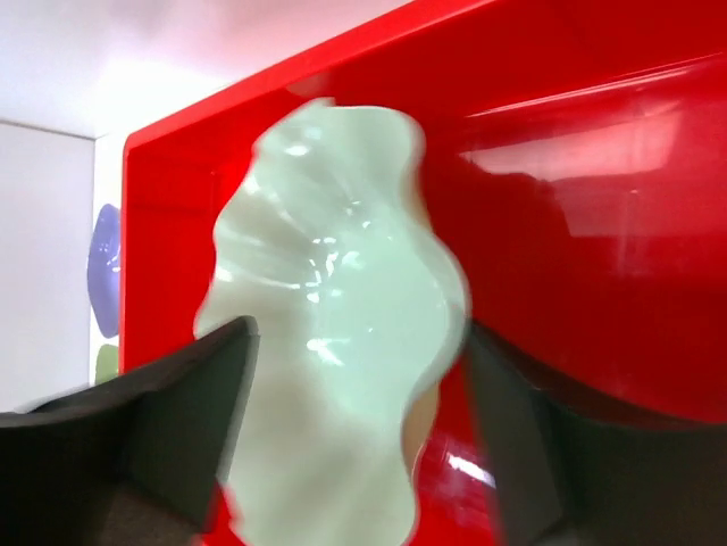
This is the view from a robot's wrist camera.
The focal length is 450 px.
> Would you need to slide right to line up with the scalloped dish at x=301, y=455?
no
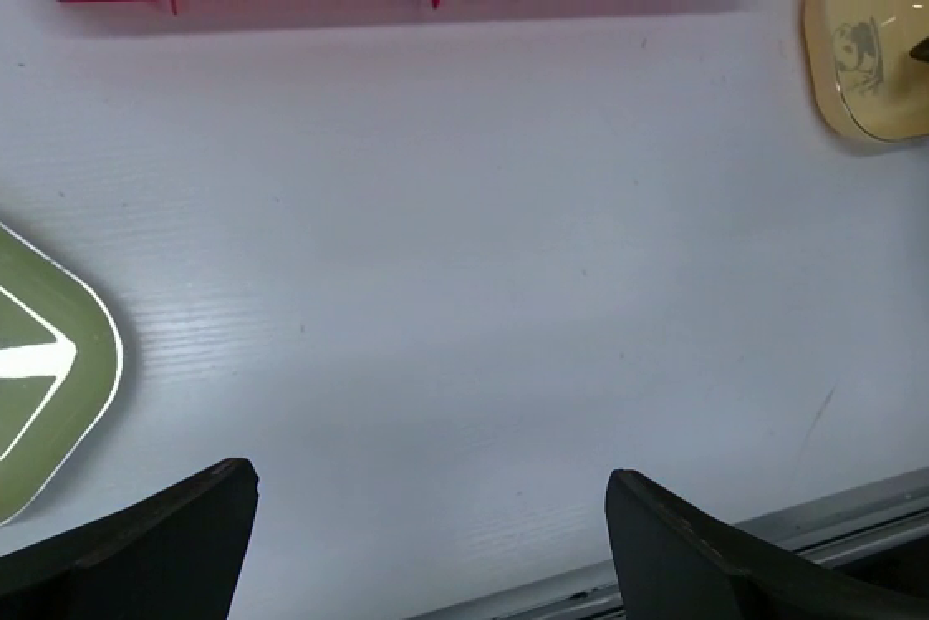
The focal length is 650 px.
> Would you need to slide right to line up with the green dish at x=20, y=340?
no
